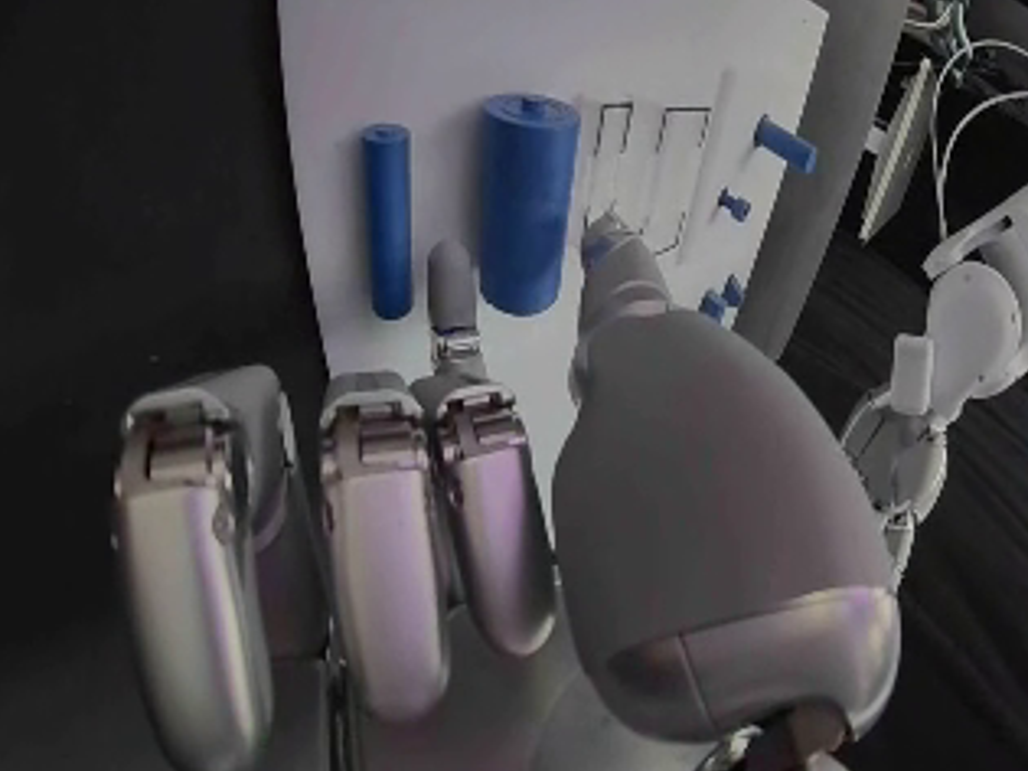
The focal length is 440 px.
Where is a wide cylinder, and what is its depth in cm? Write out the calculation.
Location: (530, 194)
Edge pixels: (482, 204), (570, 207)
Span in pixels = sqrt((570 - 482)^2 + (207 - 204)^2) = 88 px
Physical span: about 3.0 cm
Distance from the camera = focal length * physical span / span in pixels = 440 * 3.0 / 88 = 15.0 cm
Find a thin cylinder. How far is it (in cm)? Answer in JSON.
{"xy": [386, 217], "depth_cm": 12.1}
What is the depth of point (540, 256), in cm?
15.2
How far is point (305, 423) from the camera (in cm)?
15.0
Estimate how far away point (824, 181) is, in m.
0.499
